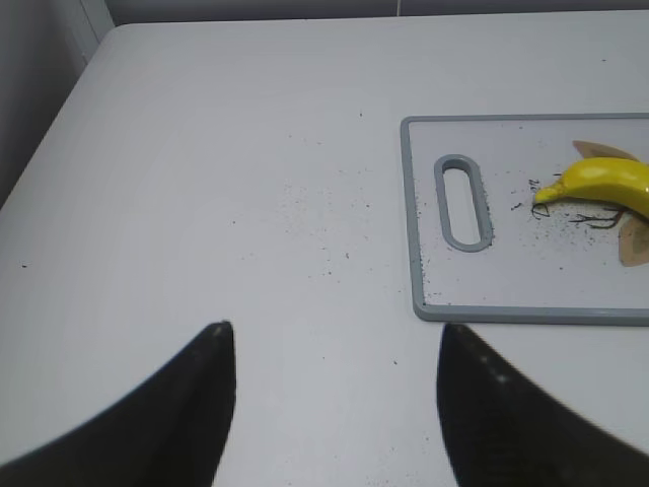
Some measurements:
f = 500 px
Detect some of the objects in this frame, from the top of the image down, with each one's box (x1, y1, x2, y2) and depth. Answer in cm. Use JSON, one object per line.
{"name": "gray cutting board", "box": [402, 115, 649, 325], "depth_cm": 38.3}
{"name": "yellow banana", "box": [534, 157, 649, 218], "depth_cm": 40.0}

